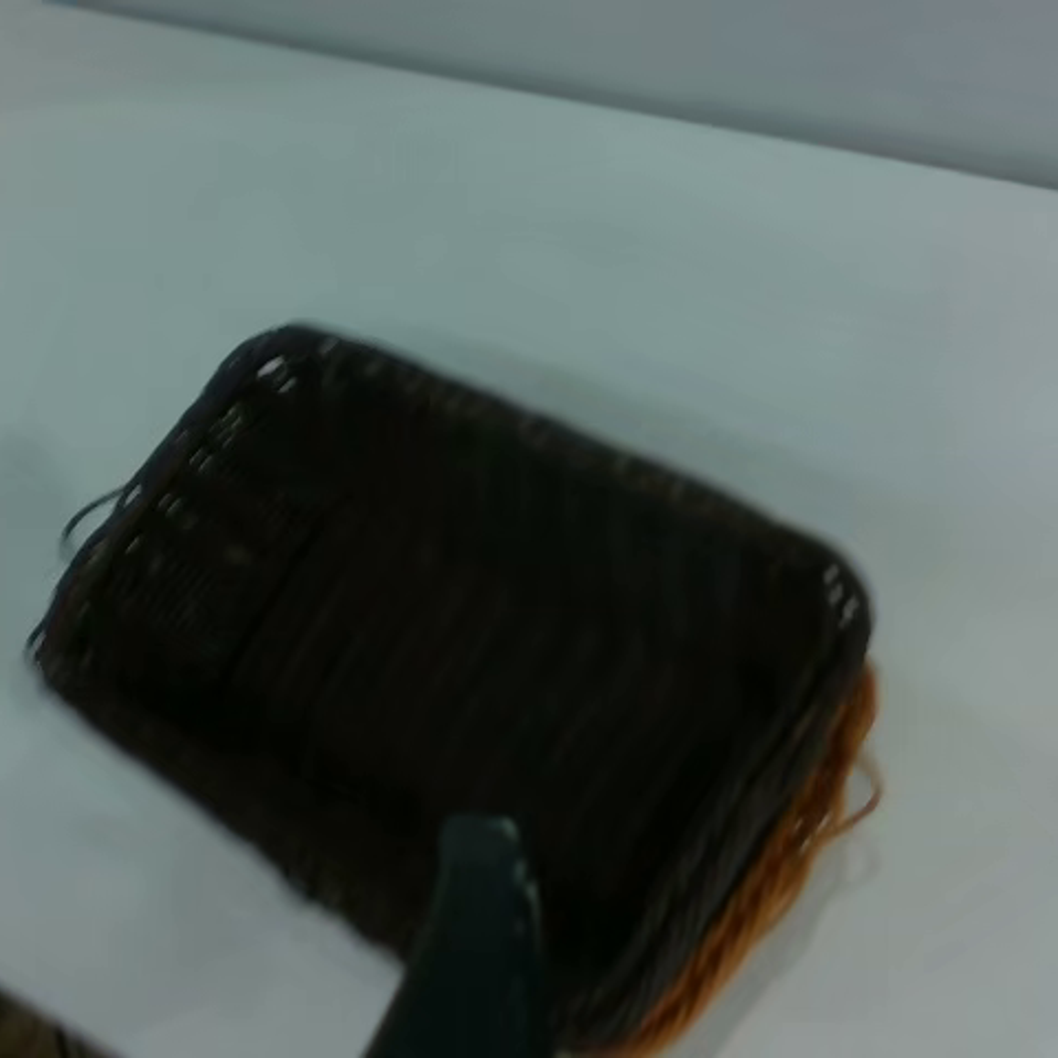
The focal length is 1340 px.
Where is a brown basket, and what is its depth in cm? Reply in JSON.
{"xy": [382, 605], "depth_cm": 66.5}
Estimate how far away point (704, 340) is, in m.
0.72
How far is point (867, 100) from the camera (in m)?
0.75
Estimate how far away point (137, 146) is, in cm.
91.8
